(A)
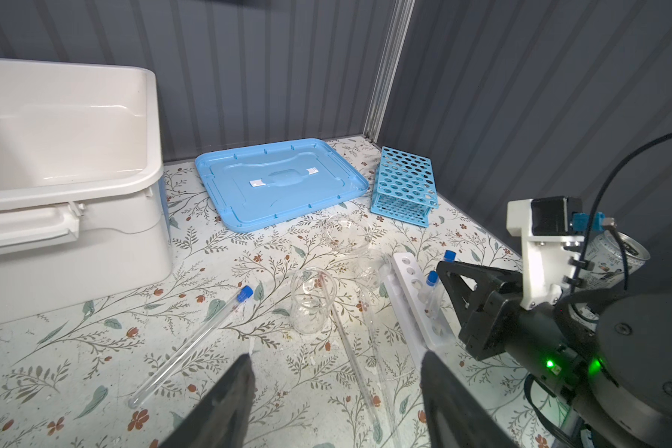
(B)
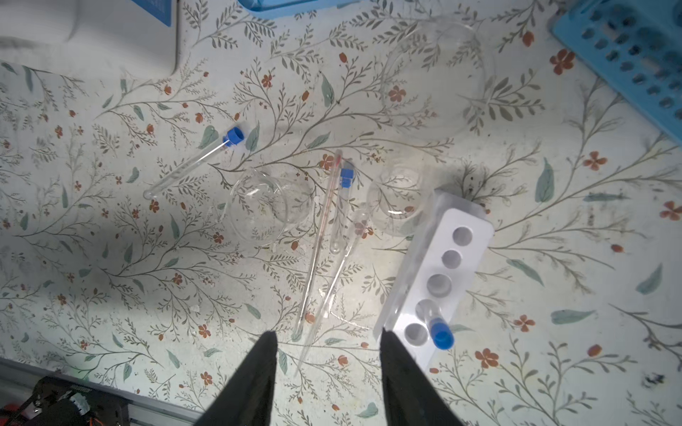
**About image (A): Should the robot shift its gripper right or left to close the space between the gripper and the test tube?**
left

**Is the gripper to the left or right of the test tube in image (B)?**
right

